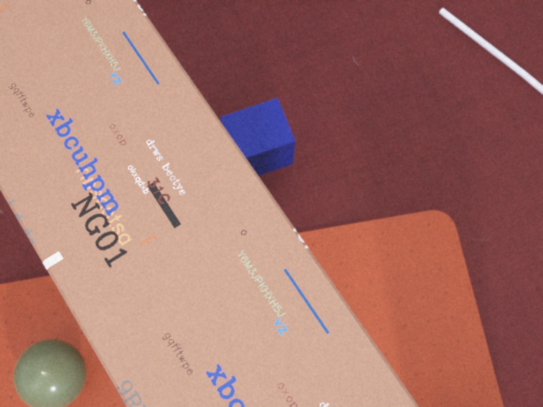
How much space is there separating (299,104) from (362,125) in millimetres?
45

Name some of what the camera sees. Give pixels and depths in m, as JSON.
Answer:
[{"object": "block", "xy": [262, 136], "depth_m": 0.444}]

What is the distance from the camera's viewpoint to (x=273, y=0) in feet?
1.70

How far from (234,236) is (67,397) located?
0.869 feet

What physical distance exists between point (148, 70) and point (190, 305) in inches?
2.51

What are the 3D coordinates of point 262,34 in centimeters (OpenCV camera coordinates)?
(-0.6, -11.7, 50.9)

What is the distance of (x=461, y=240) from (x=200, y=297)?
0.32 m

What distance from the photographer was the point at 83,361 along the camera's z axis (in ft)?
1.37

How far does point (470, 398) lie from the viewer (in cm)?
43.4

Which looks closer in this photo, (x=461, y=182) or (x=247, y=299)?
(x=247, y=299)

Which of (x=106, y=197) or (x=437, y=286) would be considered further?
(x=437, y=286)

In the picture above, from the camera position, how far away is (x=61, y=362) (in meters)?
0.40

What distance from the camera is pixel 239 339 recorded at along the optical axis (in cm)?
17.4

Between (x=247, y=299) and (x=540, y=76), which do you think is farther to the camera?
(x=540, y=76)

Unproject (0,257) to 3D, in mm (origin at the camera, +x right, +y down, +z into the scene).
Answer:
(-169, 34, 460)

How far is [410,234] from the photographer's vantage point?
464 millimetres

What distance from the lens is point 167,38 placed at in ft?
1.66

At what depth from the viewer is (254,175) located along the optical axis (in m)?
0.19
